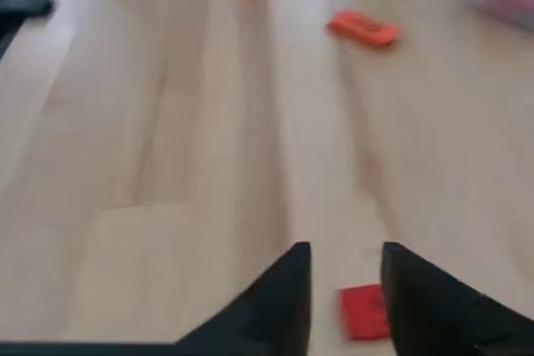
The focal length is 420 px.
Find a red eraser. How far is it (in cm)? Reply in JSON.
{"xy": [364, 320], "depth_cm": 15.6}
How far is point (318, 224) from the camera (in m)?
0.190
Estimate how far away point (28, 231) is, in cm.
19.0
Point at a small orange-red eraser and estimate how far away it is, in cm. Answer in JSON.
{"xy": [352, 24], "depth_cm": 28.0}
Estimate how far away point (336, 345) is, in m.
0.156
